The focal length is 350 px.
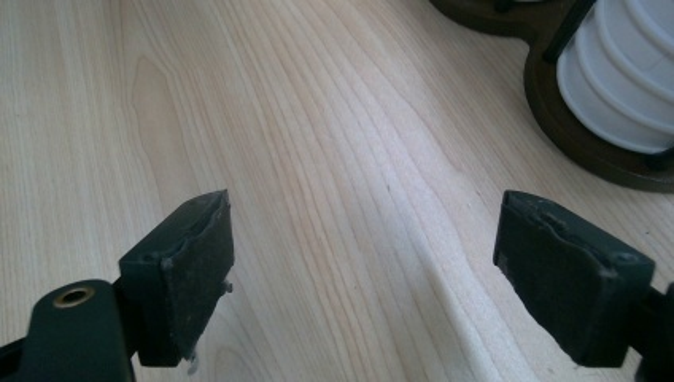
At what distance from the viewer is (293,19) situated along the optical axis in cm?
20.3

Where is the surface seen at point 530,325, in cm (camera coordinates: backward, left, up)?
(-13.6, -7.7, -5.3)

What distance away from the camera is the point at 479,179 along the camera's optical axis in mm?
159

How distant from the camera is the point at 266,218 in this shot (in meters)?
0.162

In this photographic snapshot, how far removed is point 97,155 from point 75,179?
0.016 m

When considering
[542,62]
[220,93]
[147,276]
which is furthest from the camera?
[220,93]

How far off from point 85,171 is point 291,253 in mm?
122

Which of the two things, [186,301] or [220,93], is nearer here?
[186,301]

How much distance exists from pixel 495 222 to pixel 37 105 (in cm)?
25.7

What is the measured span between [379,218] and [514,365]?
77 mm

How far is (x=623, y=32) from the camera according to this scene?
120 millimetres

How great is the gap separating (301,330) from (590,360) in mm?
103

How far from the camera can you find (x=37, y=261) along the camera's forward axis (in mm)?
166

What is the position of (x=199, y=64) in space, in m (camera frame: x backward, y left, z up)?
(-0.198, 0.079, 0.073)

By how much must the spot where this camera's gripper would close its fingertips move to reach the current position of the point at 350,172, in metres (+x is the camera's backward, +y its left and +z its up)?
(-0.054, 0.002, 0.015)

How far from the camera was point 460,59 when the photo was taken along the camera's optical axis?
0.183 m

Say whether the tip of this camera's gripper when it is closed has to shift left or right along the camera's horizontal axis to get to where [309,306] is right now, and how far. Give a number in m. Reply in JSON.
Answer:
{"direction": "left", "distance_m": 0.020}

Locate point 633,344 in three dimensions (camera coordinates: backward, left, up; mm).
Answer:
(-63, -55, -28)

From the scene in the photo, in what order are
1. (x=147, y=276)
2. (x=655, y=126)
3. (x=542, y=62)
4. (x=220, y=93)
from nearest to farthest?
(x=147, y=276)
(x=655, y=126)
(x=542, y=62)
(x=220, y=93)

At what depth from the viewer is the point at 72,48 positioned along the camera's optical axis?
0.213 meters

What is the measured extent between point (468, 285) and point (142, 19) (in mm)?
241

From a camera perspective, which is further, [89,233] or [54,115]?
[54,115]

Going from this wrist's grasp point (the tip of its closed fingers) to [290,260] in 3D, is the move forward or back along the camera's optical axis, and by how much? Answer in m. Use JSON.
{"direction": "forward", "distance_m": 0.042}

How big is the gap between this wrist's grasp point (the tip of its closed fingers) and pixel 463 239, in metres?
0.062

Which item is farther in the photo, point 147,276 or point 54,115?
point 54,115

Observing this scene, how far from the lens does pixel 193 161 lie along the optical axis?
17.7 centimetres

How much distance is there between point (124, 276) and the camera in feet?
0.204
